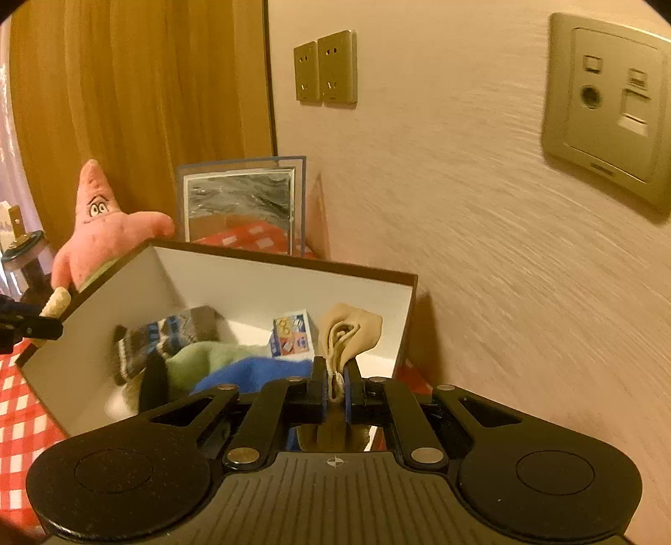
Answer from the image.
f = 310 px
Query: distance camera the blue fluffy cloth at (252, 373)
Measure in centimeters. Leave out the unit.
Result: 23.7
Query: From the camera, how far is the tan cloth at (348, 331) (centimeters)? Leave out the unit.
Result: 15.3
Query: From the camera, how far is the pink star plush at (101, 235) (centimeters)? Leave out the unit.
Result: 36.9
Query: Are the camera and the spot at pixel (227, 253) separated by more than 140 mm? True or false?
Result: True.
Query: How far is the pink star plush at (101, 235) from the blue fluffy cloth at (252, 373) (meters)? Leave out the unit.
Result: 0.345
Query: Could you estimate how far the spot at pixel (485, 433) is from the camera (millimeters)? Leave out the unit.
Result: 61
